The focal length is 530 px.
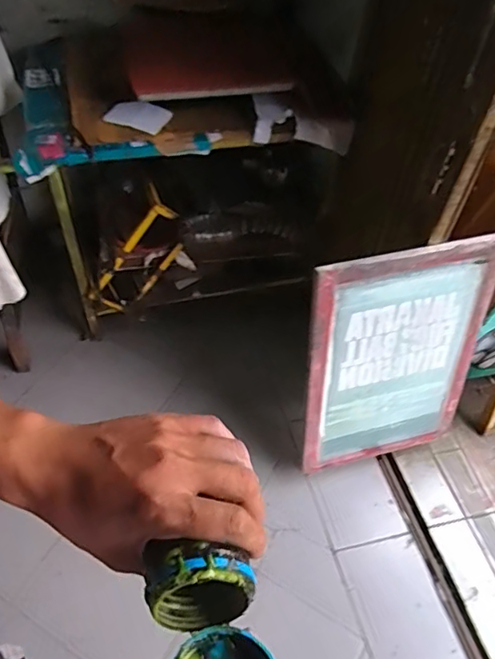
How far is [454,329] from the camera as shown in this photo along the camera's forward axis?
1365 millimetres

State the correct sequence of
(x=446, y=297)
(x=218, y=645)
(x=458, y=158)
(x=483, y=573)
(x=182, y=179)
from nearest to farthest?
(x=218, y=645), (x=458, y=158), (x=446, y=297), (x=483, y=573), (x=182, y=179)

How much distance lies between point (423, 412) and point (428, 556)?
15.31 inches

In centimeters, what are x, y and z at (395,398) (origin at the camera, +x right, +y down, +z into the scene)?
(39.9, 18.8, 146.4)

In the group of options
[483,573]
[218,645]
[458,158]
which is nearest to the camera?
[218,645]

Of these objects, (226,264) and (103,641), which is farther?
(226,264)

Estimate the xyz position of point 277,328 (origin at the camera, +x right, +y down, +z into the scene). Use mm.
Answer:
(95, -4, 1762)

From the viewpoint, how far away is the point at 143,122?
4.228ft

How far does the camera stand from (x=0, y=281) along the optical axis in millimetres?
1300

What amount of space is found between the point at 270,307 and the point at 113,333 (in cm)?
55.6

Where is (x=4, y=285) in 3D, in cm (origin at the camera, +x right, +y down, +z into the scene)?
(-62.3, -11.2, 131.0)

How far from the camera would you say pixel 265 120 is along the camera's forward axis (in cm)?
132.1

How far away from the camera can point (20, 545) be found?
1.412m

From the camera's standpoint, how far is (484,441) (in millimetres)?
1717

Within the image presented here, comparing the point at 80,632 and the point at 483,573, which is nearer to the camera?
the point at 80,632

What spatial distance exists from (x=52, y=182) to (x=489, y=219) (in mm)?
1096

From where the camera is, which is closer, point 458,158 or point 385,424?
point 458,158

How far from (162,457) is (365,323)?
1.032 m

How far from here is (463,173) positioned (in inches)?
42.62

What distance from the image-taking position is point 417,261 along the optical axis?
1.208 metres

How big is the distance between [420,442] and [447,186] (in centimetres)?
80.2

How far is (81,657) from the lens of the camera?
128.1 cm

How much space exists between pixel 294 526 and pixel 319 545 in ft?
0.268
